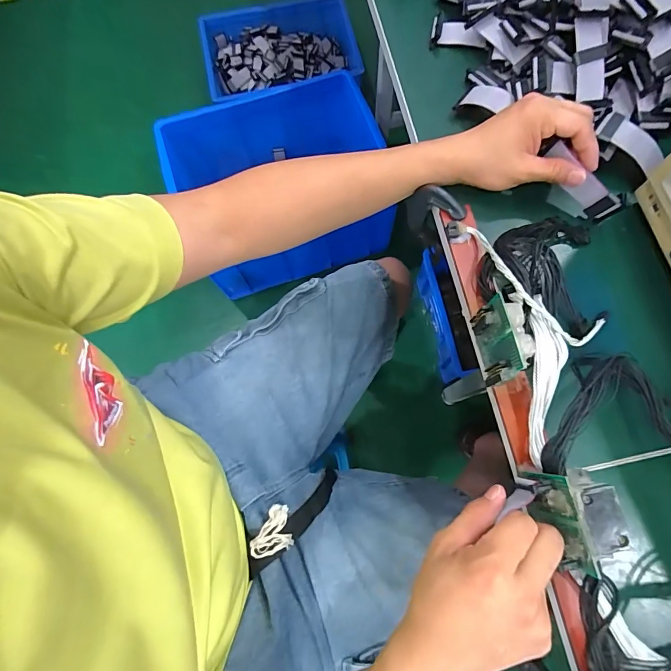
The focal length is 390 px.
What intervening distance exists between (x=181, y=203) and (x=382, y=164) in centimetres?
19.4

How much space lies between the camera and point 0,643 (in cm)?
18.3

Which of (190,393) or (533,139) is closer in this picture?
(533,139)

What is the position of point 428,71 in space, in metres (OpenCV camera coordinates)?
(0.163, -0.461, 0.685)

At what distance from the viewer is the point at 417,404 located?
111.2 centimetres

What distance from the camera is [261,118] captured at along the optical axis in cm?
111.4

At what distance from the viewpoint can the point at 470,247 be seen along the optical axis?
0.393 metres

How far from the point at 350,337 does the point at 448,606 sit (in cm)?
36.6

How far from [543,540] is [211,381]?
383 mm

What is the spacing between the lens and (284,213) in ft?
1.287

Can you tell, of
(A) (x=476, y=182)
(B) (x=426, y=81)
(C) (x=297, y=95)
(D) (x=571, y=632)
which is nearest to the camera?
(D) (x=571, y=632)

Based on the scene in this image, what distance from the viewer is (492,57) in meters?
0.444

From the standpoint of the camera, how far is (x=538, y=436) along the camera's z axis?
32.0cm

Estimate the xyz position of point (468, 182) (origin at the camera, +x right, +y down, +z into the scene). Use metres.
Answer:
(0.135, -0.154, 0.395)

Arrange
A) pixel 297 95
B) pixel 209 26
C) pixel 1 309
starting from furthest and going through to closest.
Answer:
pixel 209 26 → pixel 297 95 → pixel 1 309

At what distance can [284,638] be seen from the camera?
413mm

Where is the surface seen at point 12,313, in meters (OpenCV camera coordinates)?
(-0.195, -0.013, 0.247)

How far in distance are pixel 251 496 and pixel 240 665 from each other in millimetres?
160

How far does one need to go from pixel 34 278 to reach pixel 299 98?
105.0 centimetres

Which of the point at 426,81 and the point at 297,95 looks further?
the point at 297,95

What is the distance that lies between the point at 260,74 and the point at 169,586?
1.491 m

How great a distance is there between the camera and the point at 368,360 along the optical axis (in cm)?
61.7

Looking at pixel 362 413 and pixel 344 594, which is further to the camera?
pixel 362 413
